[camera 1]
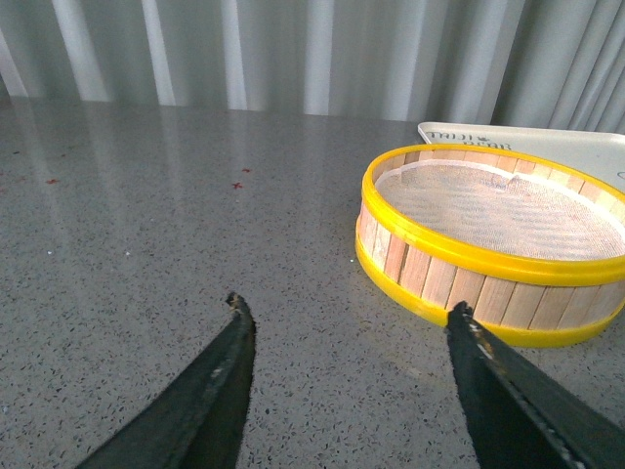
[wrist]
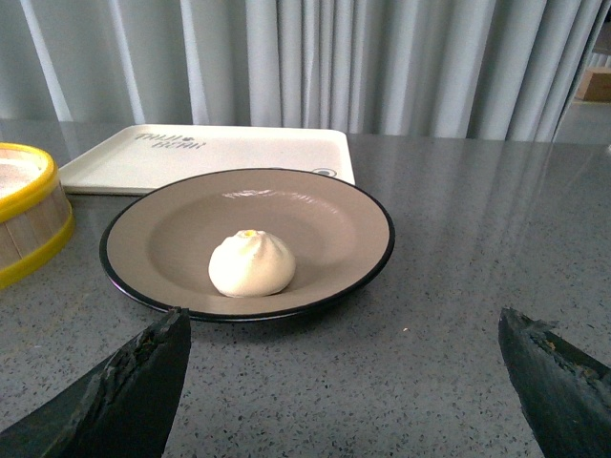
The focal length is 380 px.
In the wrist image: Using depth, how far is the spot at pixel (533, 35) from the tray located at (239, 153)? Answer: 50.2 centimetres
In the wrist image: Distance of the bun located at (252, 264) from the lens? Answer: 23.7 centimetres
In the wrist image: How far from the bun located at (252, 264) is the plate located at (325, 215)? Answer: 13.4 centimetres
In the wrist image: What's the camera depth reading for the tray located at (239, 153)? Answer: 60.8 centimetres
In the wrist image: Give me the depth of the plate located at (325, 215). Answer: 35.6 centimetres
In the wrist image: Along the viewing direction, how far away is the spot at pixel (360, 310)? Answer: 28.9 centimetres
